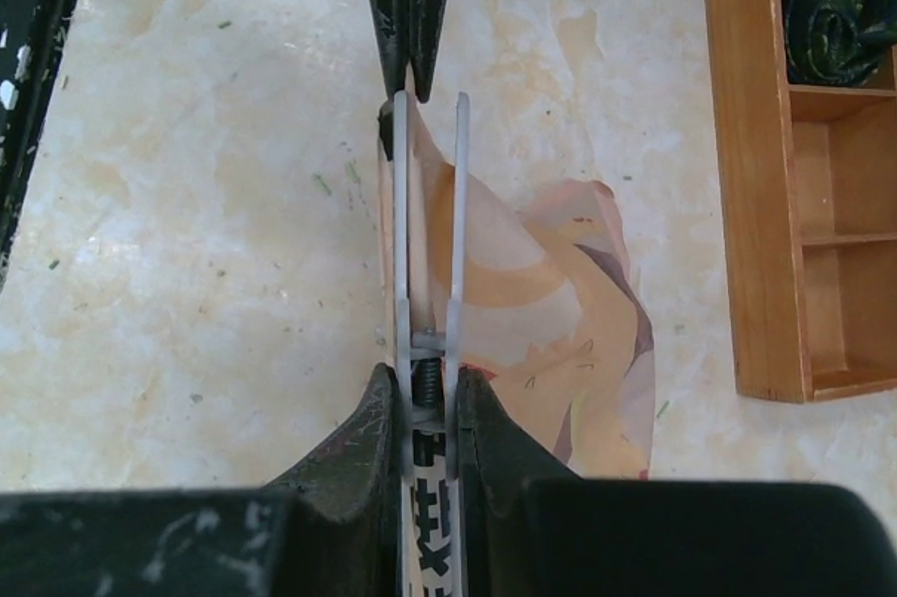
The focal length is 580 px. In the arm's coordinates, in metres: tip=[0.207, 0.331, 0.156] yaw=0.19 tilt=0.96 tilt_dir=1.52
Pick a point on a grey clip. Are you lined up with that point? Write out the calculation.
Grey clip: at (401, 224)
Going straight down, the gripper lands at: (442, 379)
Gap right in the image ≈ -0.013 m
Gap up in the image ≈ 0.039 m
Image right, in the arm's axes = (cos(yaw), sin(yaw)) = (cos(0.19), sin(0.19)) = (0.982, 0.189)
Image up, in the arm's axes = (-sin(yaw), cos(yaw)) = (-0.189, 0.982)
Move = gap right × image right + gap up × image up = -0.013 × (0.982, 0.189) + 0.039 × (-0.189, 0.982) = (-0.020, 0.036) m
Goal = tip + move = (0.207, 0.331) + (-0.020, 0.036) = (0.187, 0.367) m
Length of the move = √((-0.020)² + 0.036²) = 0.041 m
Lined up (within 0.02 m)? 0.041 ≥ 0.02, so no
